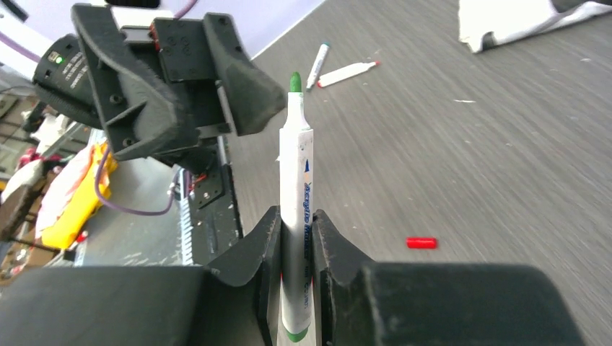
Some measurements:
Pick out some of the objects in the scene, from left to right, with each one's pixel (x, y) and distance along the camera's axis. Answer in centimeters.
1. white cloth: [29, 174], 258.8 cm
2. white cloth: [53, 127], 124.6 cm
3. yellow bag: [84, 202], 76.5 cm
4. red marker cap: [423, 243], 34.0 cm

